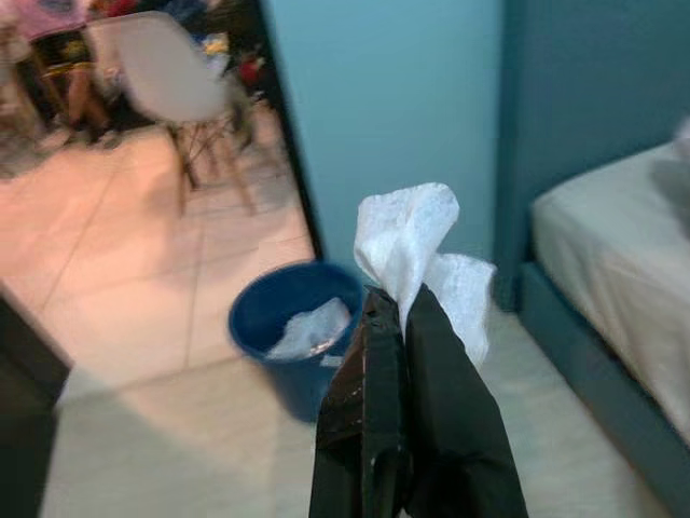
What's the camera depth reading for the spot at 265,340? Answer in a sentence. The camera is separated from the spot at 265,340 by 40.0 inches.
What's the camera depth reading for the spot at 528,381? Answer in a sentence. Relative to the camera, the spot at 528,381 sits at a depth of 38.6 inches.
What's the camera depth reading for the spot at 647,340? Answer in a sentence. Along the camera's viewing axis, the spot at 647,340 is 25.2 inches out.
The spot at 585,412 is how far from the camera? Answer in a sentence. From where the picture was taken, the spot at 585,412 is about 35.6 inches away.
Let me know the depth of the spot at 367,123. Answer in a sentence. Relative to the camera, the spot at 367,123 sits at a depth of 33.0 inches.
Which object, the spot at 265,466 or the spot at 397,345, has more distance to the camera? Answer in a sentence. Depth comparison of the spot at 265,466 and the spot at 397,345: the farther is the spot at 265,466.
